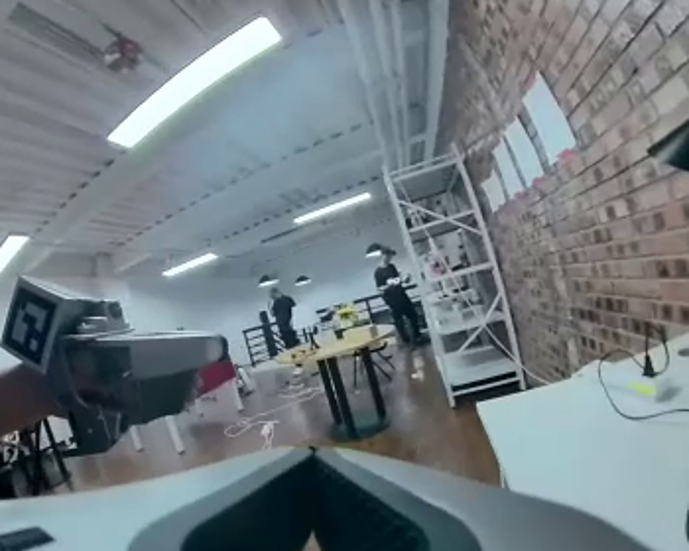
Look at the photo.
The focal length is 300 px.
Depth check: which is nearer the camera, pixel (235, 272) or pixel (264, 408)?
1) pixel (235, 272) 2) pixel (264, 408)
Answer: 2
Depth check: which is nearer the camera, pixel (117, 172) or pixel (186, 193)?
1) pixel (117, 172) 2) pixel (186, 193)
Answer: 1
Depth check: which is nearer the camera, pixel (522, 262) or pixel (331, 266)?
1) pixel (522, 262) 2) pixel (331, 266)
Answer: 1
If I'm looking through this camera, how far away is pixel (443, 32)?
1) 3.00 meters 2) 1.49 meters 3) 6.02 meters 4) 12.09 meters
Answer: 2
